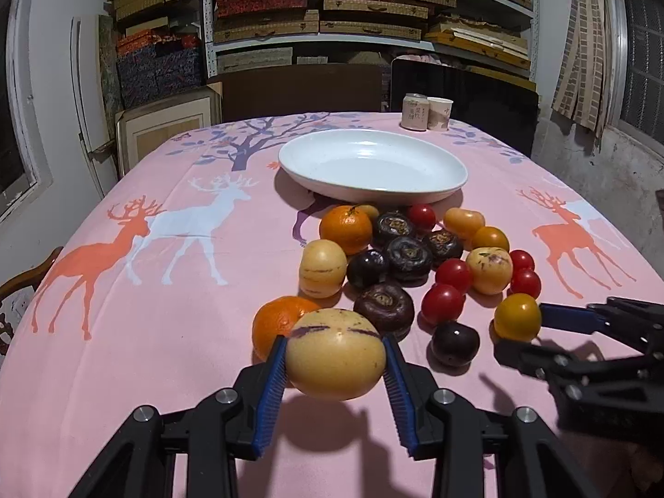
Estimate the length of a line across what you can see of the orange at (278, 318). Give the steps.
True size ≈ 3.8 cm
Edge pixels: (252, 344), (301, 297)
Apparent size = √((301 − 252)² + (344 − 297)²) = 68 px
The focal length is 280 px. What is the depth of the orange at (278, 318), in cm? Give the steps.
Depth = focal length × true size / apparent size = 280 × 3.8 / 68 = 15.6 cm
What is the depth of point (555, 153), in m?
1.25
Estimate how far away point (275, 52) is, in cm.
109.9
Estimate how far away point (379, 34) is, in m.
1.05
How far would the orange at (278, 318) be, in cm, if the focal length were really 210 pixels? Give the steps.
Depth = focal length × true size / apparent size = 210 × 3.8 / 68 = 11.7 cm
